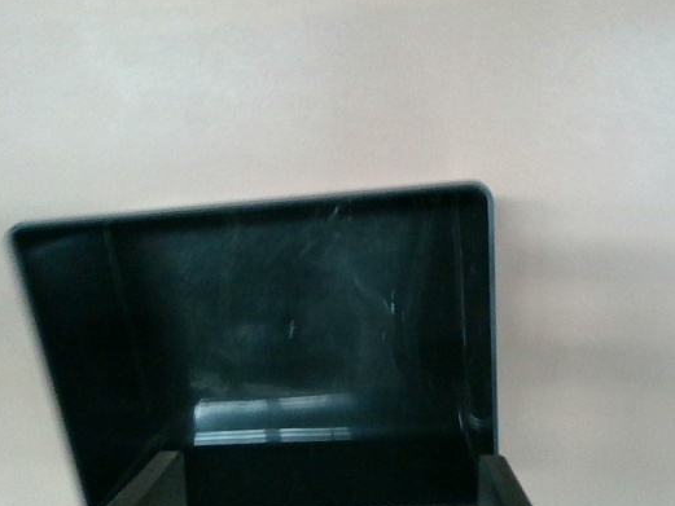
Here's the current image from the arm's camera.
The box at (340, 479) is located 257 millimetres from the end effector's fingertips.
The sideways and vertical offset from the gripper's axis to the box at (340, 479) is 11 millimetres left and 123 millimetres down.
